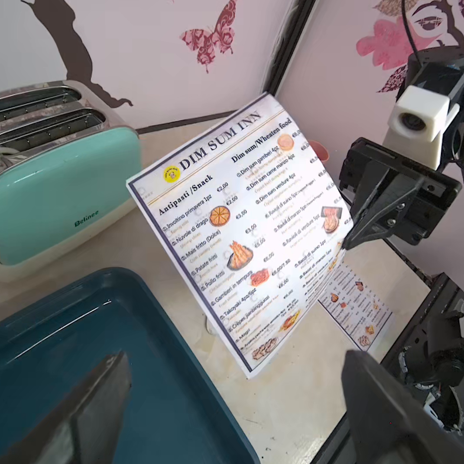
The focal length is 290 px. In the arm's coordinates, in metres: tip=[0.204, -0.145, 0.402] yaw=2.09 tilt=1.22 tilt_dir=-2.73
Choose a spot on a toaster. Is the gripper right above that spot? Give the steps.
Toaster: pixel (34, 153)
Going straight down, the gripper lands at: (147, 458)
Gap right in the image: about -0.210 m
Gap up in the image: about 0.273 m
Image right, in the arm's axes = (cos(yaw), sin(yaw)) = (cos(2.09), sin(2.09)) = (-0.496, 0.868)
Image up, in the arm's axes = (-sin(yaw), cos(yaw)) = (-0.868, -0.496)
Move = gap right * image right + gap up * image up = -0.210 * (-0.496, 0.868) + 0.273 * (-0.868, -0.496) = (-0.133, -0.318) m
Target = tip + move = (0.204, -0.145) + (-0.133, -0.318) = (0.071, -0.463) m
Length of the move = sqrt((-0.133)^2 + (-0.318)^2) = 0.345 m
Lined up (within 0.02 m)? 0.345 >= 0.02, so no
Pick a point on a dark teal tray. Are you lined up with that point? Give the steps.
Dark teal tray: pixel (0, 382)
Going straight down, the gripper lands at: (147, 458)
Gap right in the image: about -0.199 m
Gap up in the image: about 0.067 m
Image right, in the arm's axes = (cos(yaw), sin(yaw)) = (cos(2.09), sin(2.09)) = (-0.496, 0.868)
Image up, in the arm's axes = (-sin(yaw), cos(yaw)) = (-0.868, -0.496)
Move = gap right * image right + gap up * image up = -0.199 * (-0.496, 0.868) + 0.067 * (-0.868, -0.496) = (0.041, -0.206) m
Target = tip + move = (0.204, -0.145) + (0.041, -0.206) = (0.245, -0.351) m
Length of the move = sqrt(0.041^2 + (-0.206)^2) = 0.210 m
Lined up (within 0.02 m)? 0.210 >= 0.02, so no
